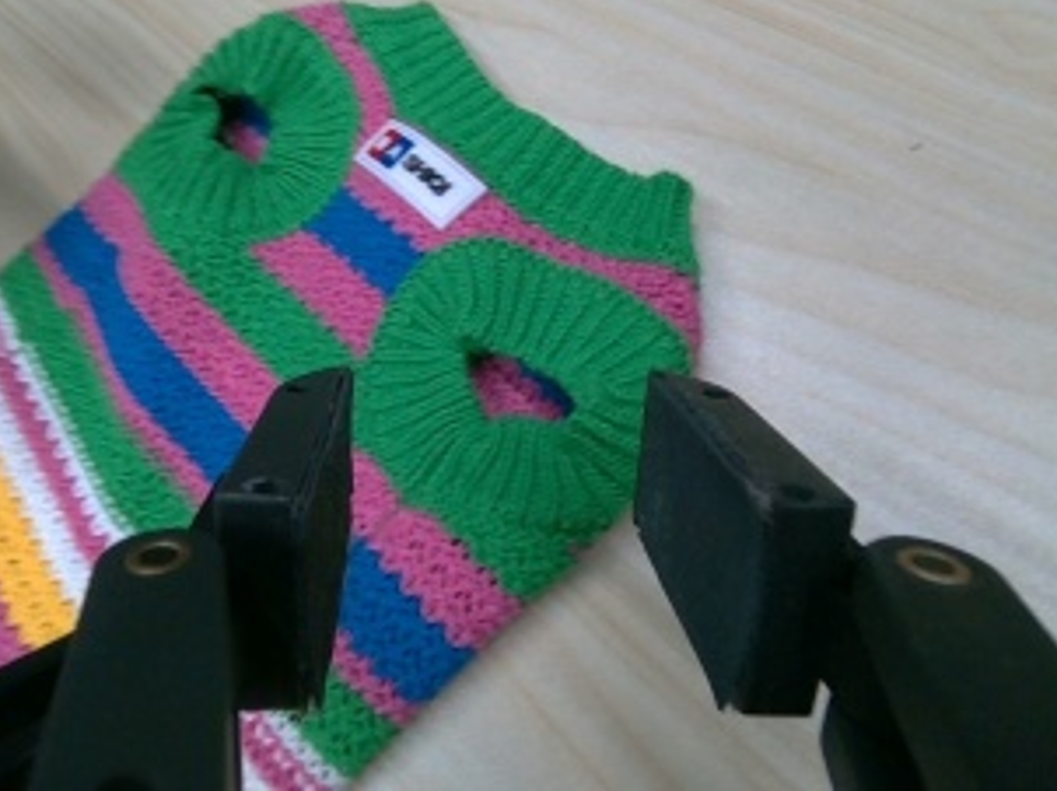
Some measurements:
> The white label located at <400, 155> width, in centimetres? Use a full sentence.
A gripper closing on the white label located at <400, 155> needs an opening of about 1.3 centimetres.
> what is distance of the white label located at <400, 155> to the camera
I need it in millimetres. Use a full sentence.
The range from the camera to the white label located at <400, 155> is 173 millimetres.
